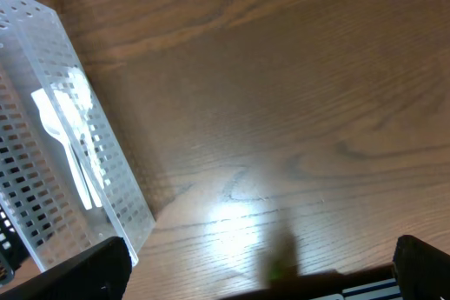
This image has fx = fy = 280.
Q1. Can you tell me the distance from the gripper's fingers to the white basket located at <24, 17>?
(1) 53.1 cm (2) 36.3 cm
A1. (2)

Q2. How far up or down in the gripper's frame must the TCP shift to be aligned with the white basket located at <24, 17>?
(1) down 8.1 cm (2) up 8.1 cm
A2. (2)

